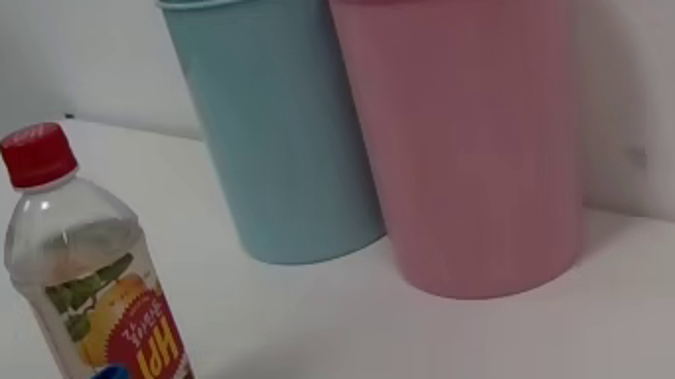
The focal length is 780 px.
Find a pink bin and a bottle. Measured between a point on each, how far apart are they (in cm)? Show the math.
Pink bin: pixel (460, 111), depth ~ 49.1 cm
Bottle: pixel (107, 336), depth ~ 39.9 cm
Difference across the image ~ 22.3 cm
Depth difference = 49.1 - 39.9 = 9.2 cm
Straight-line distance = sqrt(difference across the image**2 + depth difference**2) = sqrt(22.3**2 + 9.2**2) = 24.1 cm
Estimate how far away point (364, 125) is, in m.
0.552
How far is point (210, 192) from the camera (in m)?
0.804
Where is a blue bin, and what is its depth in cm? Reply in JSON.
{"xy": [279, 109], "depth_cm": 58.0}
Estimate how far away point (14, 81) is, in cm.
123.1
